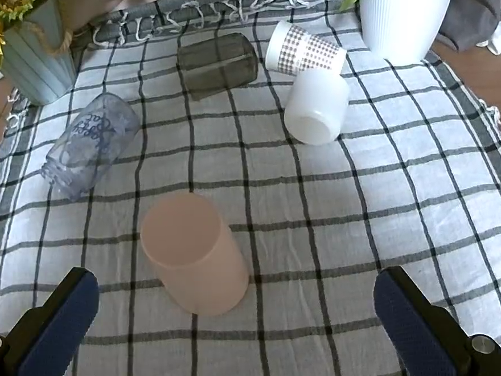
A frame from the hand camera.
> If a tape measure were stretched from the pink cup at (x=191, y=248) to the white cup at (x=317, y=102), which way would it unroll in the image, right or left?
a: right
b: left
a
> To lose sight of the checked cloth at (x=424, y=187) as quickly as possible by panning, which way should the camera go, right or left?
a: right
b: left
b
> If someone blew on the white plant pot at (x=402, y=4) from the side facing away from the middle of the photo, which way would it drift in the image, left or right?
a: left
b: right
a
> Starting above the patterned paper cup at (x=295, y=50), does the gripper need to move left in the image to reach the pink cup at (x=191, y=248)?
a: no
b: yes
b
